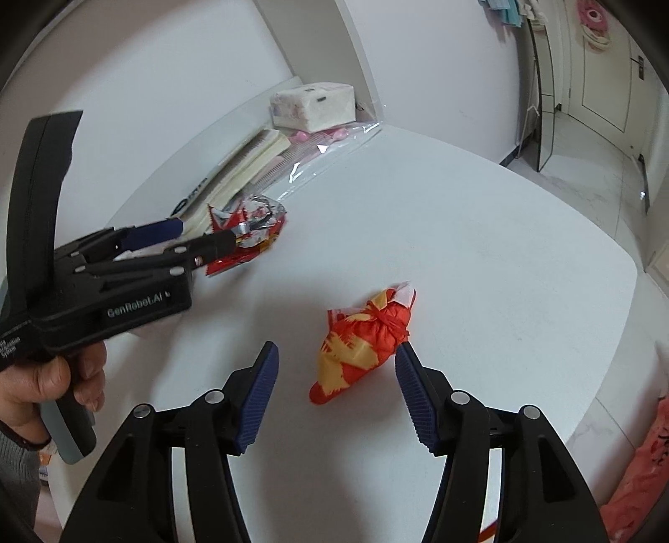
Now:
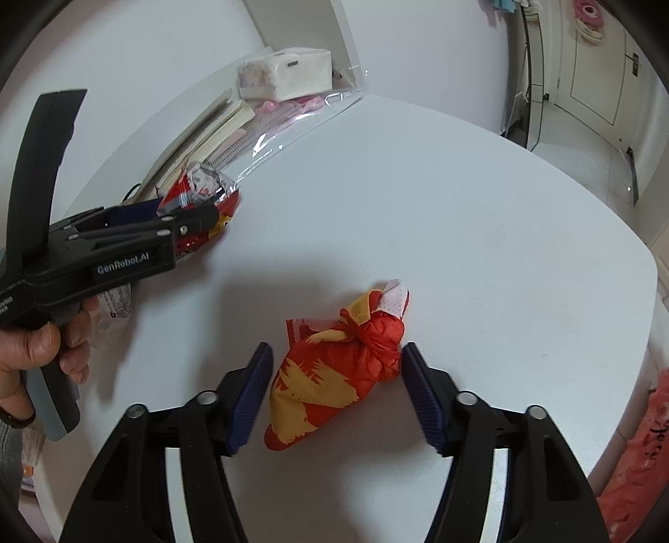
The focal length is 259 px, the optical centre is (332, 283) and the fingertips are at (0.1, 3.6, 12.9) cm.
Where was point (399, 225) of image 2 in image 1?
[412, 241]
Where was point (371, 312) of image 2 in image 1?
[388, 302]
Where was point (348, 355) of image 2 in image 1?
[372, 330]
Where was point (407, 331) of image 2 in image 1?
[412, 317]
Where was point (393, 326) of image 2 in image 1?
[403, 312]
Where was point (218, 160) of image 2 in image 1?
[259, 182]
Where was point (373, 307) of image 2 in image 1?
[389, 299]
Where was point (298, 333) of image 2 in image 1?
[335, 319]
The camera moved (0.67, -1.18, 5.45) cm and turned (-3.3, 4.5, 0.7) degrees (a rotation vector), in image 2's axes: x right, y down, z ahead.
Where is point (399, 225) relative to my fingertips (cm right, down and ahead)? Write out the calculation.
Same point in image 1: (412, 241)
Lens distortion: too large to triangulate
Depth ≈ 16.5 cm
Right of the camera ≈ 4.4 cm
Down from the camera ≈ -3.9 cm
From the fingertips = (right, down, depth) − fingertips = (4.4, -3.9, 16.5) − (0.1, 3.6, 12.9) = (4.3, -7.5, 3.6) cm
Between the fingers? no
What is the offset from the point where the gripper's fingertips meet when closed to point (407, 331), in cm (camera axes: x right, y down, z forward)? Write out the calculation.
Same point in image 1: (412, 317)
Lens distortion: small
Without the rotation = (412, 317) rotated by (3.3, -4.5, -0.7) degrees = (390, 301)
Shift in y = 301 − 331 = -30 px
Pixels from centre = 301 − 283 = 18 px
Depth = (focal length × move down − pixels from centre × move ahead) / shift = (259 × (-1.18) − 18 × 5.45) / (-30) = (-305.62 − 98.1) / (-30) = -403.72 / (-30) = 13.5 cm
Right of the camera = (x − centre x) × depth / focal length = (407 − 332) × 13.5 / 259 = 3.9 cm
Down from the camera = (y − centre y) × depth / focal length = (331 − 283) × 13.5 / 259 = 2.5 cm
From the fingertips = (right, down, depth) − fingertips = (3.9, 2.5, 13.5) − (0.1, 3.6, 12.9) = (3.8, -1.1, 0.6) cm
Between the fingers? maybe
